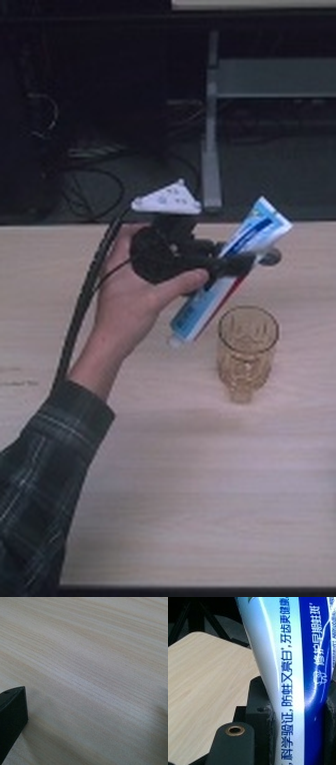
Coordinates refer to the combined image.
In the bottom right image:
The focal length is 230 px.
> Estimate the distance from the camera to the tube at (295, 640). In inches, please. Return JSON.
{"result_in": 3.1}
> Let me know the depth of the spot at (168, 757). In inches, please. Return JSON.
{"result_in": 12.2}
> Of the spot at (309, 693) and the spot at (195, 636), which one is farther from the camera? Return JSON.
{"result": "spot at (195, 636)"}
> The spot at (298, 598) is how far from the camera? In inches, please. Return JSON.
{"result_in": 3.1}
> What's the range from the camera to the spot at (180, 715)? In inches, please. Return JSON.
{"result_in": 14.3}
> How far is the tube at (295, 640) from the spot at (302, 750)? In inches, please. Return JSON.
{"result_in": 1.5}
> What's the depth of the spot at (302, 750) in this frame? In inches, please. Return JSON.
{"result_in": 3.2}
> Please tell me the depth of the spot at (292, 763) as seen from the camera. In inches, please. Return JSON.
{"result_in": 3.2}
